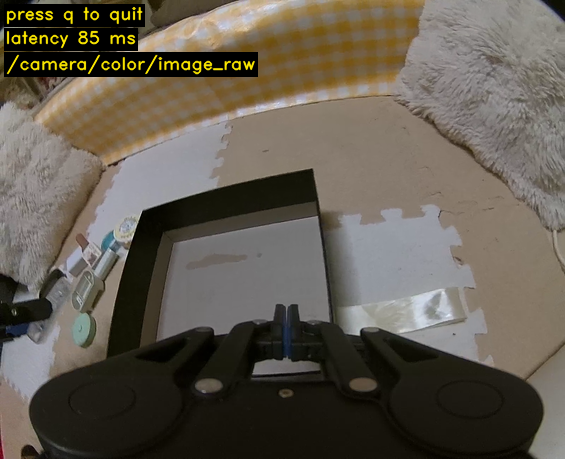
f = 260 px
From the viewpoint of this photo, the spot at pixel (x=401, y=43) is 318 millimetres away.
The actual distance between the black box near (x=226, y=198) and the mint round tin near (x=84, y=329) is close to 276 millimetres.
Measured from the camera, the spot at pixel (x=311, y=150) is 363 millimetres away.
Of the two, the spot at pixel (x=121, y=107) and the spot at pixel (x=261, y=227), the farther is the spot at pixel (x=121, y=107).
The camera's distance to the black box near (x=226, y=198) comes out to 266 millimetres.
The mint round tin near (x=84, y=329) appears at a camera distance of 270 millimetres.
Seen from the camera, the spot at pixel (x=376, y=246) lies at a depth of 258 millimetres.
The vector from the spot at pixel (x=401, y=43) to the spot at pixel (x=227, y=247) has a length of 433 millimetres.
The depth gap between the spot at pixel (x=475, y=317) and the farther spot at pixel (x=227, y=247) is 104 millimetres.
